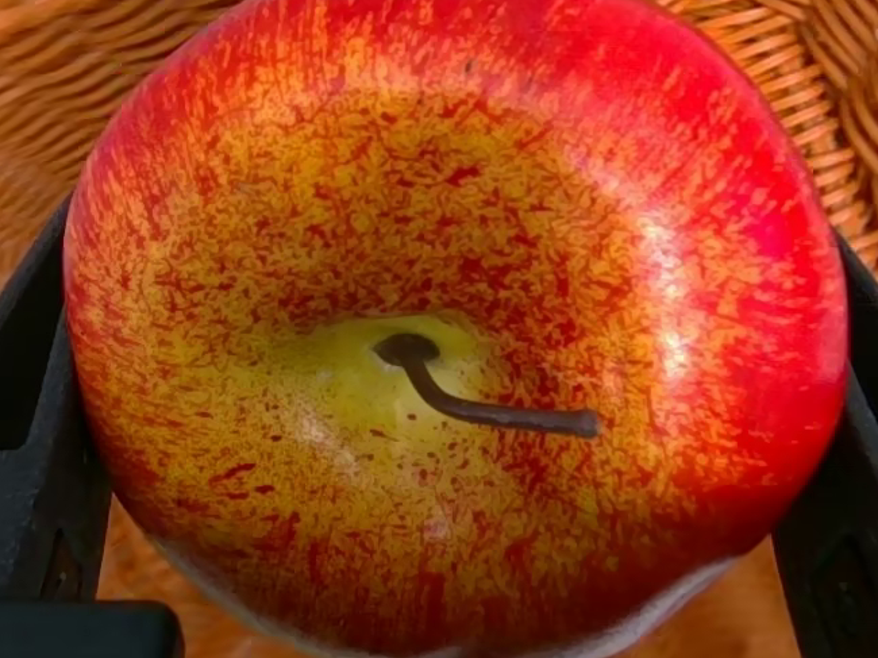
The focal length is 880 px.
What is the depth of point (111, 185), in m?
0.078
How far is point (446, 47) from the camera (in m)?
0.070
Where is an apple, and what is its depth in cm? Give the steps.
Pixel: (454, 264)
Edges: (155, 542), (745, 77)
Size in pixels = √((745 - 155)² + (542 - 77)²) = 751 px
Actual size ≈ 6.7 cm
Depth = focal length · actual size / size in pixels = 880 · 6.7 / 751 = 7.9 cm
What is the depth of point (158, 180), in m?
0.074
